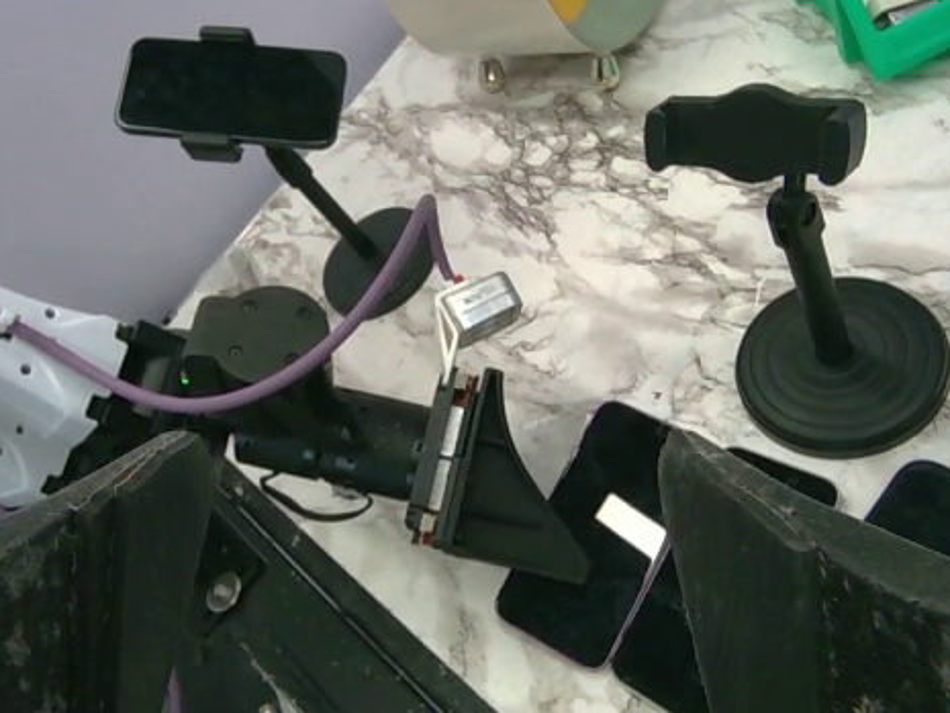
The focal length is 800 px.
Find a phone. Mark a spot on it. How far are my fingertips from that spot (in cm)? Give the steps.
Where the fingertips would meet: at (430, 450), depth ≈ 14.9 cm
Phone: at (244, 92), depth ≈ 51.9 cm
Ahead = object depth − fingertip depth = 51.9 − 14.9 = 37.0 cm
Right of the fingertips ≈ -13.6 cm
Down from the fingertips ≈ -18.3 cm
Total distance = √(ahead² + right² + down²) = √(37.0² + (-13.6)² + (-18.3)²) = 43.5 cm
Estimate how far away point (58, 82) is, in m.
0.731
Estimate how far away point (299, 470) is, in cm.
42.9
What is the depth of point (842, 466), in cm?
42.9
